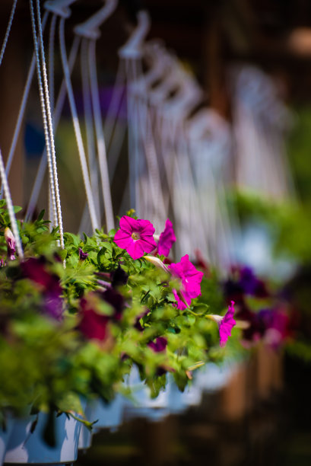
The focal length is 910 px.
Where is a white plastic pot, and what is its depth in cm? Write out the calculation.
Position in the image: (37, 445)
Opposite edges: (7, 446), (79, 435)
Apparent size = √((79 − 7)² + (446 − 435)²) = 73 px
True size ≈ 9.0 cm
Distance from the camera = focal length × true size ÷ apparent size = 910 × 9.0 ÷ 73 = 112.2 cm
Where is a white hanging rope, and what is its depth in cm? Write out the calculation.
Position in the image: (77, 127)
Opposite edges: (61, 19), (94, 229)
Apparent size = √((94 − 61)² + (229 − 19)²) = 213 px
True size ≈ 35.2 cm
Distance from the camera = focal length × true size ÷ apparent size = 910 × 35.2 ÷ 213 = 150.4 cm
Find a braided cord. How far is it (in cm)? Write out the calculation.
Position in the image: (52, 92)
Opposite edges: (50, 228), (53, 14)
Apparent size = √((53 − 50)² + (228 − 14)²) = 214 px
True size ≈ 35.0 cm
Distance from the camera = focal length × true size ÷ apparent size = 910 × 35.0 ÷ 214 = 148.8 cm
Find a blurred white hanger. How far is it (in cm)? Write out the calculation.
Position in the image: (136, 37)
Opposite edges: (128, 58), (147, 11)
Apparent size = √((147 − 128)² + (58 − 11)²) = 51 px
True size ≈ 10.2 cm
Distance from the camera = focal length × true size ÷ apparent size = 910 × 10.2 ÷ 51 = 182.0 cm
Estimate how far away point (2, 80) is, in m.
1.586
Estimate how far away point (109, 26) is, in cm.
181.3
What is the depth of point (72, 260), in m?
1.170
